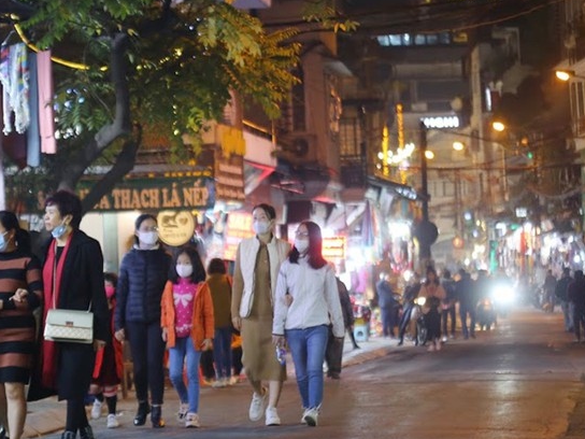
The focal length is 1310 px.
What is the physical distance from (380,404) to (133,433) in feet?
11.6

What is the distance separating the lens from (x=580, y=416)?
13.4m

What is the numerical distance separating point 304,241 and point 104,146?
16.1 ft

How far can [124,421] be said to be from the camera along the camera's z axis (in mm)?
14741

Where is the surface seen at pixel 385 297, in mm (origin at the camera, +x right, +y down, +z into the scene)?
(2872, 2410, 40643)

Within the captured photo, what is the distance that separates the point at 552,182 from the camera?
216 feet

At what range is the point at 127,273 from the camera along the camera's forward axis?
1345 centimetres

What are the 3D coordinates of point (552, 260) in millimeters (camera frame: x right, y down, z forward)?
(14731, 2349, 74968)

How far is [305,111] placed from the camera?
42.7 metres

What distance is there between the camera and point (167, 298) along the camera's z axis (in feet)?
44.4

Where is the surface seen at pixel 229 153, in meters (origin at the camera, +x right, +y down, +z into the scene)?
(-1.35, -1.42, 28.13)

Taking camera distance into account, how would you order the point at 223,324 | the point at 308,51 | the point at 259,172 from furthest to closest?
the point at 308,51 > the point at 259,172 > the point at 223,324

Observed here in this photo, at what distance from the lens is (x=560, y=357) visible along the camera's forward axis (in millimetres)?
26050

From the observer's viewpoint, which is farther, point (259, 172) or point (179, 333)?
point (259, 172)

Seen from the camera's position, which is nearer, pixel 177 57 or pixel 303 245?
pixel 303 245

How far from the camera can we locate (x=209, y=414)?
15096 millimetres

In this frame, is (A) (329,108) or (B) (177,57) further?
(A) (329,108)

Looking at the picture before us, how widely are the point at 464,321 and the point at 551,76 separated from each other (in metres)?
33.6

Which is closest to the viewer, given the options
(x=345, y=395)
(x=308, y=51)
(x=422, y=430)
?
(x=422, y=430)

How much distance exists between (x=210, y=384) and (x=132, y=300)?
8.06 m

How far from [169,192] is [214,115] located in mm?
6091

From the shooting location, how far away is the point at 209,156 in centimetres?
2662

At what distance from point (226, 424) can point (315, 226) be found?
230 centimetres
